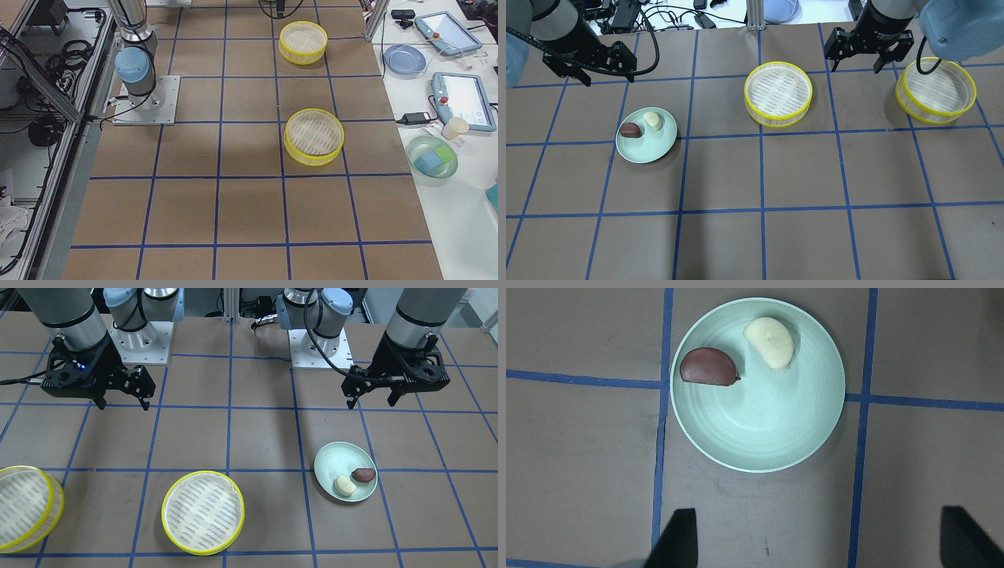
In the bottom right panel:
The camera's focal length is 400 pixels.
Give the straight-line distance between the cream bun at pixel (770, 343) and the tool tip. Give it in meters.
The gap is 0.297 meters.

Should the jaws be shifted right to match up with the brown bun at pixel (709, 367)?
no

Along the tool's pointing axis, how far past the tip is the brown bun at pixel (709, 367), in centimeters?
The brown bun at pixel (709, 367): 29.0 centimeters.

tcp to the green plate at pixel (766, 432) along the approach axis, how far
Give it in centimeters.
Something like 31.6 centimeters.

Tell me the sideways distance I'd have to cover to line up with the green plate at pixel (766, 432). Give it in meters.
0.035 meters left or so.

